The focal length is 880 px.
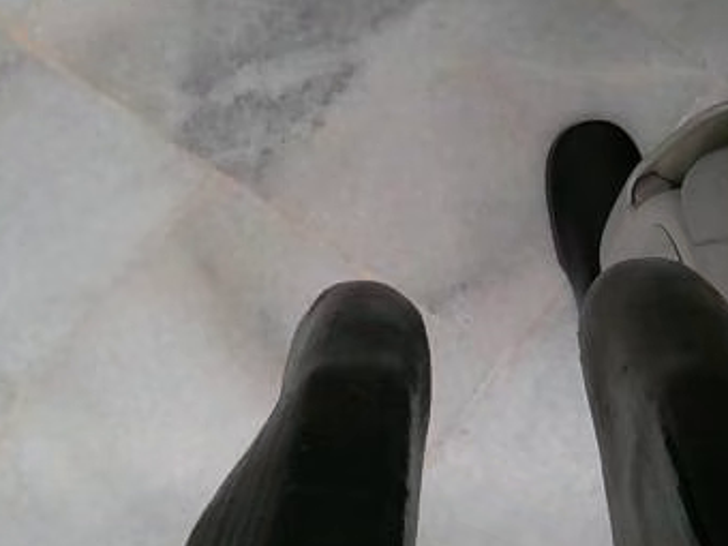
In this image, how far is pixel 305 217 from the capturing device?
2.103 ft

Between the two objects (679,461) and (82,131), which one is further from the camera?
(82,131)

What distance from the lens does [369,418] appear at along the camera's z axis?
7.2 cm

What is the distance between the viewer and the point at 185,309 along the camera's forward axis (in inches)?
26.21

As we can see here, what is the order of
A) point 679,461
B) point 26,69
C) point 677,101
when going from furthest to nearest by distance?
point 26,69
point 677,101
point 679,461

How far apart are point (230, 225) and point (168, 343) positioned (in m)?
0.10

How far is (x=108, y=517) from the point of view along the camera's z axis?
0.70 m

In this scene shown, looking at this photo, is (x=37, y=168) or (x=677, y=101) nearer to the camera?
(x=677, y=101)

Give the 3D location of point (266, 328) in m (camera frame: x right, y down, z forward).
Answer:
(-0.073, 0.042, 0.659)

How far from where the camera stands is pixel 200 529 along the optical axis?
0.07 meters

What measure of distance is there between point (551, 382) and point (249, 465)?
58.6 cm

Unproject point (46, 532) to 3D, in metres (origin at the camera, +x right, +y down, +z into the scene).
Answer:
(-0.254, 0.208, 0.711)

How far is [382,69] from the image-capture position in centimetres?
61.6

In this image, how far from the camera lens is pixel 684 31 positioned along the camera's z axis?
1.910ft

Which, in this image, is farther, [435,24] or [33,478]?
[33,478]

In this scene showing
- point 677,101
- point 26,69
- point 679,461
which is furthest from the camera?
point 26,69

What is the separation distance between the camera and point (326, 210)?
0.64 meters

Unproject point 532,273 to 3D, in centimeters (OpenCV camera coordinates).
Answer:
(12.3, 0.0, 62.4)

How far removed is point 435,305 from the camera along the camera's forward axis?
2.089 feet

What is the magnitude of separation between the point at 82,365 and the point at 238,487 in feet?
2.14

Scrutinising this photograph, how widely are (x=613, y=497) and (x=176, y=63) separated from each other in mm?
601

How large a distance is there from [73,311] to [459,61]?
1.140ft

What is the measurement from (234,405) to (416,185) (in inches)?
8.68
